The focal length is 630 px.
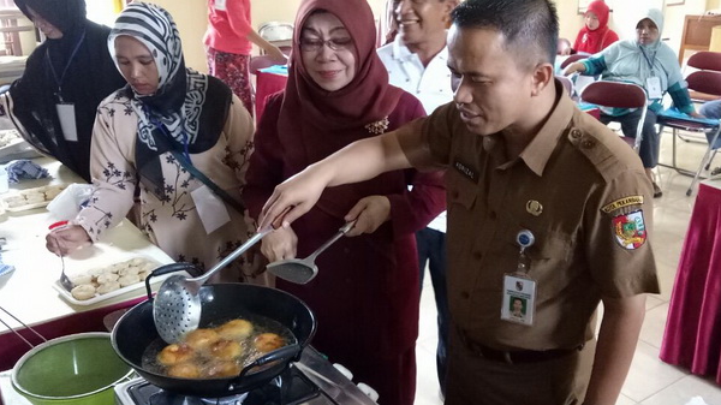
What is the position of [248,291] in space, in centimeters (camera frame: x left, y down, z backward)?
(21, 17, -120)

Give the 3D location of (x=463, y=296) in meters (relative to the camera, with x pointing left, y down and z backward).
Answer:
(-0.20, 0.18, -1.24)

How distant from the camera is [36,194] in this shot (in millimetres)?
2150

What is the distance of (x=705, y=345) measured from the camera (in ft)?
8.14

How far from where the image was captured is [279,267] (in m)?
1.25

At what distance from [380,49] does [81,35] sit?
1.06 meters

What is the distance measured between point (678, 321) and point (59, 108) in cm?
249

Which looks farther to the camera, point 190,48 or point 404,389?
point 190,48

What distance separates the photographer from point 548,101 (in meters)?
1.07

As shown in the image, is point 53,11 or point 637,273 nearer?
point 637,273

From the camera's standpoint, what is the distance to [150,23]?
1645 millimetres

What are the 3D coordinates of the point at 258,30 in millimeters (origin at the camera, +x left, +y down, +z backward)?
(960, -1625, -5972)

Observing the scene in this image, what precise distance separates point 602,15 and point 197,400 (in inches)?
211

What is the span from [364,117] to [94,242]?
84 cm

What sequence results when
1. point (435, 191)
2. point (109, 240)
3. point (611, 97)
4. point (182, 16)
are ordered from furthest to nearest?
point (182, 16) > point (611, 97) > point (109, 240) > point (435, 191)

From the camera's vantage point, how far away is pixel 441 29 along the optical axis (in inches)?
84.4

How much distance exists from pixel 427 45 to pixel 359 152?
1.00m

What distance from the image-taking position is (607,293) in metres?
1.03

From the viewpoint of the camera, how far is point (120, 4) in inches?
221

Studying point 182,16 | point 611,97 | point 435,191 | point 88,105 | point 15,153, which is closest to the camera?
point 435,191

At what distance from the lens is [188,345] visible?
1.08m

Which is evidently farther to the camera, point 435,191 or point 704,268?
point 704,268

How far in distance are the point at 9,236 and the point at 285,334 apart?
1199 mm
